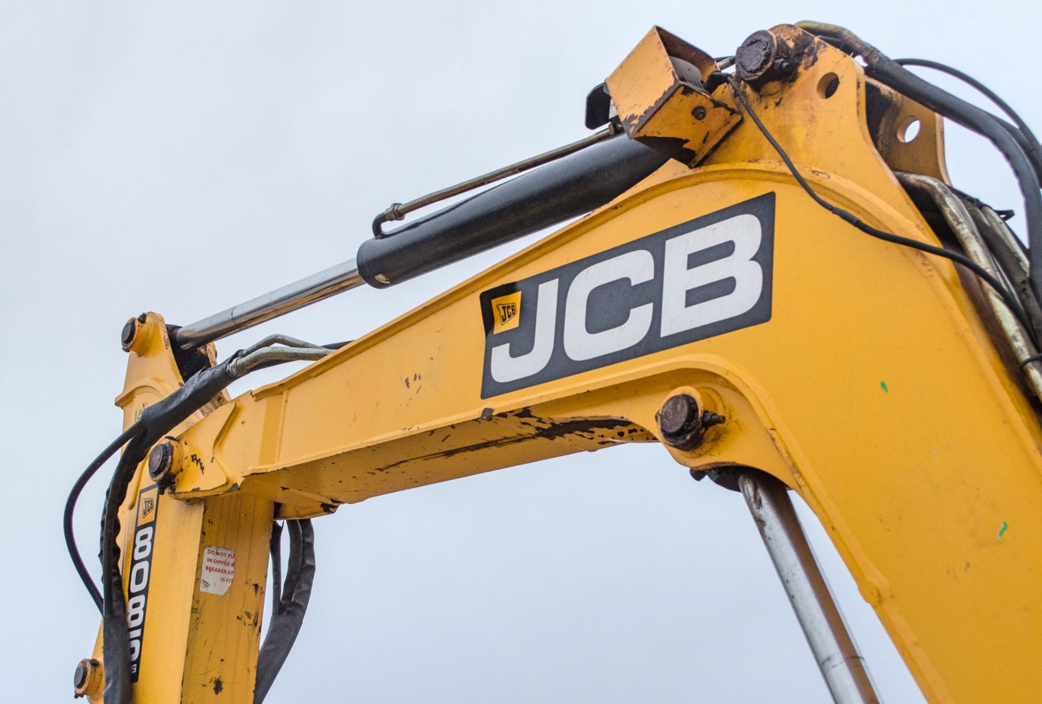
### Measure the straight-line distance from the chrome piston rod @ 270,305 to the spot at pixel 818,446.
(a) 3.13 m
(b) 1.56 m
b

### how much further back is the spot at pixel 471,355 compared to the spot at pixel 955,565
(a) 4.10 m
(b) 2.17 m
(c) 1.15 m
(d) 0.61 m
d

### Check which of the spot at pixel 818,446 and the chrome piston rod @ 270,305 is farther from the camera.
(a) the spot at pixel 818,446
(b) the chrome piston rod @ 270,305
b

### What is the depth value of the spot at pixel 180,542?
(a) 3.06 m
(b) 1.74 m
a

